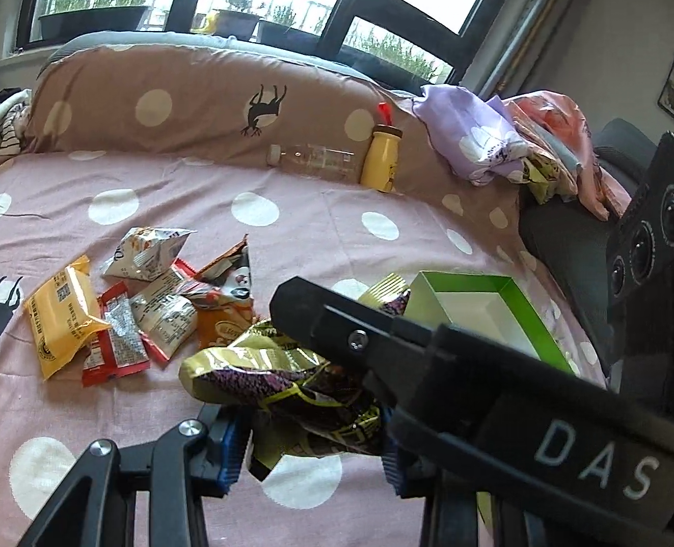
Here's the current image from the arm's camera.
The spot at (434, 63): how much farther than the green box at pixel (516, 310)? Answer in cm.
80.3
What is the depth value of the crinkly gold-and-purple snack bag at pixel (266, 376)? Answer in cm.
8.1
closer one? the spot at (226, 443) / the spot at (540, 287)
spot at (226, 443)
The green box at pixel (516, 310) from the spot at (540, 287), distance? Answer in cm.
34.2
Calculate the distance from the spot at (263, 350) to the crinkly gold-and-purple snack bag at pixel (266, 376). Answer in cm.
1.0
